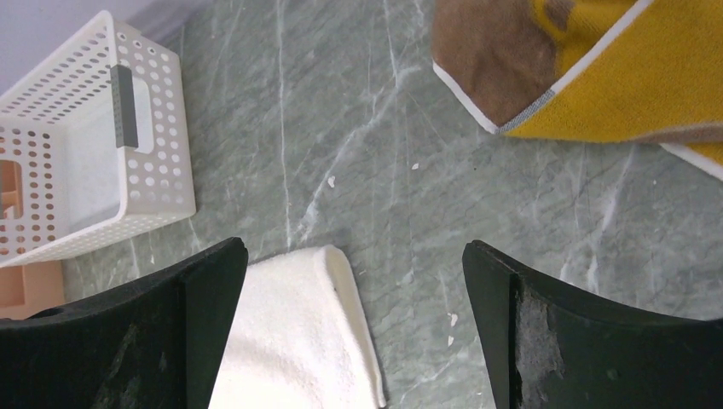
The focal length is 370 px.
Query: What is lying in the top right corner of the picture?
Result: A brown and mustard-yellow cloth with white edging
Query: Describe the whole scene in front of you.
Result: You are looking down at a grey, marble-patterned surface, with your two dark gripper fingers showing at the bottom of the view. A white basket with many small holes is at the upper left, and a brown and mustard-yellow cloth is at the upper right. A white cloth lies at the bottom, partly between your fingers.
Query: Does the gap between the lens and the perforated white plastic basket at (158, 170) exceed 200 mm? (yes/no)
Result: Yes.
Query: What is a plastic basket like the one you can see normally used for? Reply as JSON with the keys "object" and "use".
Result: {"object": "plastic basket", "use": "storing and carrying small items"}
